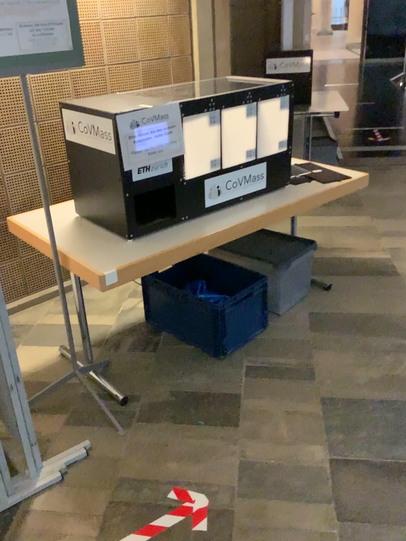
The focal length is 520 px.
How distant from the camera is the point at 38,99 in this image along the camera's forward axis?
2854mm

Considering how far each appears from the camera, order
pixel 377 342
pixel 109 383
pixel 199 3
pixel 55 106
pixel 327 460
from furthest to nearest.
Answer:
pixel 199 3 → pixel 55 106 → pixel 377 342 → pixel 109 383 → pixel 327 460

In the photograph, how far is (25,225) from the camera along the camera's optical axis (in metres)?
2.40

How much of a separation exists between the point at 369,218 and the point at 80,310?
2.66 meters

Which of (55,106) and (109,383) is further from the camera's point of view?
(55,106)

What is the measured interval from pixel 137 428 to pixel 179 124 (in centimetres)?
128

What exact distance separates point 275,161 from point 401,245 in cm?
156

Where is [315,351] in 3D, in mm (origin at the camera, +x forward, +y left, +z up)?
(2639, -559, -405)

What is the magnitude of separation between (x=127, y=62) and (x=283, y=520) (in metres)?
2.63

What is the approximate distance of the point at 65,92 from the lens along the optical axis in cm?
295

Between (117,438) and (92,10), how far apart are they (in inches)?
89.4

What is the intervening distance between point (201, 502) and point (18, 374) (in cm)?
82

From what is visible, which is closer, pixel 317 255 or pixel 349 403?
pixel 349 403

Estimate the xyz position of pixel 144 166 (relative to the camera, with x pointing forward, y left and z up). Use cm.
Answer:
(206, 23, 41)

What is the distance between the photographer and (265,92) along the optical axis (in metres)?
2.40

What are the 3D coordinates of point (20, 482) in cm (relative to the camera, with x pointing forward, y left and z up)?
(192, 66, -77)

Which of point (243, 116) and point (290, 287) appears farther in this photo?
point (290, 287)

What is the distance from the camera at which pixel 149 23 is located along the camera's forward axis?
10.5 ft

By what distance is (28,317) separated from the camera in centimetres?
312

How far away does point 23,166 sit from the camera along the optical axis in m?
2.91

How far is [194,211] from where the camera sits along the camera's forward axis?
91.8 inches

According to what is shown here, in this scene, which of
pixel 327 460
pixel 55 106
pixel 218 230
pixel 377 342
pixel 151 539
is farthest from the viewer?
pixel 55 106

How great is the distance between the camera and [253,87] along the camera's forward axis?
2403mm
